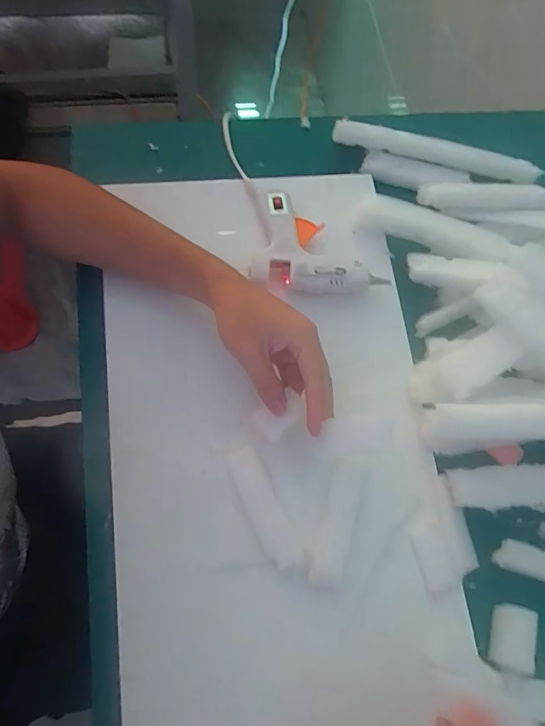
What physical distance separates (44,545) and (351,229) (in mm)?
485

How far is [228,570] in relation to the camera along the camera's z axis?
1.242 ft

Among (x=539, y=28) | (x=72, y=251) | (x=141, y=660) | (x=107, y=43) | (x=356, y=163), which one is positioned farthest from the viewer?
(x=107, y=43)

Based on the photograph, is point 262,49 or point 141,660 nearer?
point 141,660

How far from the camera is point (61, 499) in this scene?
19.71 inches

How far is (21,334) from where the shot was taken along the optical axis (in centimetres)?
108.1

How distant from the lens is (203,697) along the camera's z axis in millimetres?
370

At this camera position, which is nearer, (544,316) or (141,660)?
(141,660)

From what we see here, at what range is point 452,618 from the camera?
37.5 centimetres

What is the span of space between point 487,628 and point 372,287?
0.327 metres

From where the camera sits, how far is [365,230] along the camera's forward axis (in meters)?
0.476

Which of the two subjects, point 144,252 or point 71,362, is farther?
point 71,362

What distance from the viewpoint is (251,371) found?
363 mm

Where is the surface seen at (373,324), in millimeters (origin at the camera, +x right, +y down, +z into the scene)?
(103, -40, 454)

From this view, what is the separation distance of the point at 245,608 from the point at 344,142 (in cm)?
50.0

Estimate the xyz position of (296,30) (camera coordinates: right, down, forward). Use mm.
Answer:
(80, -1121, 1494)

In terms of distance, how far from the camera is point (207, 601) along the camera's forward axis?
14.80 inches

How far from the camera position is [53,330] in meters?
1.170

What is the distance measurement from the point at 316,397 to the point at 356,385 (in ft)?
0.322

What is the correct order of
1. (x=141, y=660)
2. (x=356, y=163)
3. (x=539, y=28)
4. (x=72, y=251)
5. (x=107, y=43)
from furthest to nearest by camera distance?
(x=107, y=43)
(x=539, y=28)
(x=356, y=163)
(x=72, y=251)
(x=141, y=660)

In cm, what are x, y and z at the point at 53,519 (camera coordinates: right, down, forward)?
(-24.9, 17.7, 49.3)

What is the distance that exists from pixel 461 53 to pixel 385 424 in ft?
3.769

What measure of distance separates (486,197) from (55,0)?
5.106 ft
